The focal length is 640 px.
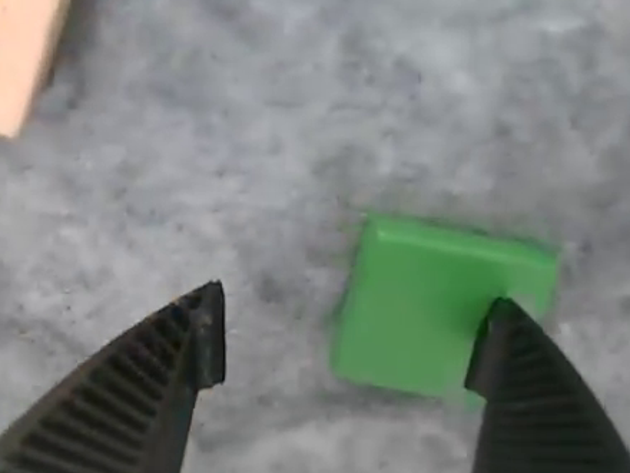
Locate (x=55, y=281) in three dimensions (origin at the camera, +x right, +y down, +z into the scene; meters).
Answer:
(-0.052, 0.009, 0.126)

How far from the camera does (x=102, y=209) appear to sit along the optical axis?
119 millimetres

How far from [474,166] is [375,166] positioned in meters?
0.017

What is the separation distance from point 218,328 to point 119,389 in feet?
0.085

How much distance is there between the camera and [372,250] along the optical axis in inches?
4.67

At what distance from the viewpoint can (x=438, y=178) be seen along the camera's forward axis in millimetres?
118

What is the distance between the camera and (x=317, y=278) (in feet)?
0.421

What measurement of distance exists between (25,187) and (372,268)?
0.216 feet

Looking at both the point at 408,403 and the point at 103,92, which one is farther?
the point at 408,403

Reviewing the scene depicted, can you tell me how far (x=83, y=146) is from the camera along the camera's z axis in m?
0.113

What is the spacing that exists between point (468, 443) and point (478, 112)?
0.254 ft

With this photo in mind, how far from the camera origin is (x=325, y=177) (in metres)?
0.117

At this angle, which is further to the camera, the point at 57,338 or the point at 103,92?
the point at 57,338

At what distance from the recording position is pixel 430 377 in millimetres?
134

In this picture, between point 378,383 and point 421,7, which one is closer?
point 421,7

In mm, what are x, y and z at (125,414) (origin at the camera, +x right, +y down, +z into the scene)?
(-27, 25, 91)

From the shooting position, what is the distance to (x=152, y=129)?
11.1 centimetres
